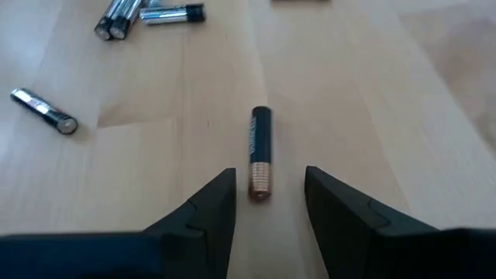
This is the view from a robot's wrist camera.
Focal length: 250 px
The battery at (187, 12): left or right of the hand?
left
Looking down the gripper's axis, how far ahead of the tips is the battery at (187, 12)?
roughly 8 cm
Is the battery at (187, 12) higher or lower than the gripper's aim point in the wrist camera, and by what distance?
7 cm up
